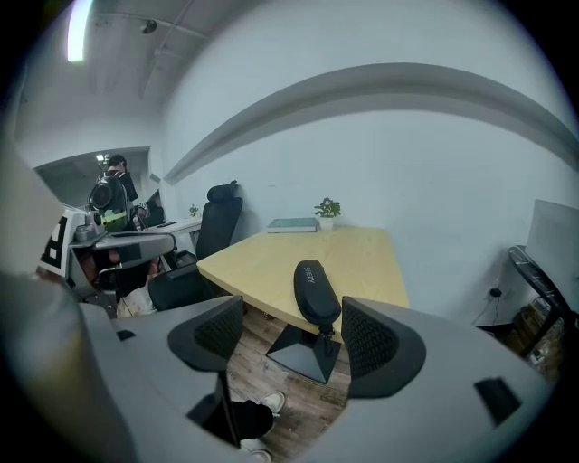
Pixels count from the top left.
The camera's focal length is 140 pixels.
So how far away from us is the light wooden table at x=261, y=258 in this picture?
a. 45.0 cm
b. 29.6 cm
a.
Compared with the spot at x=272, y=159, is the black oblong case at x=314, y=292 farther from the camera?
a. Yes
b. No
b.
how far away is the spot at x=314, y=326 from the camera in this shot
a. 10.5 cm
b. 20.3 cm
b.
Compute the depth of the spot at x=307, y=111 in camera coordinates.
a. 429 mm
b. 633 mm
b.
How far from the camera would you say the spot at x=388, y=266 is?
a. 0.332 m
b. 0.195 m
a.
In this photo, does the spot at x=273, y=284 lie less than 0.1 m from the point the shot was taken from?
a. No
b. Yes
a.
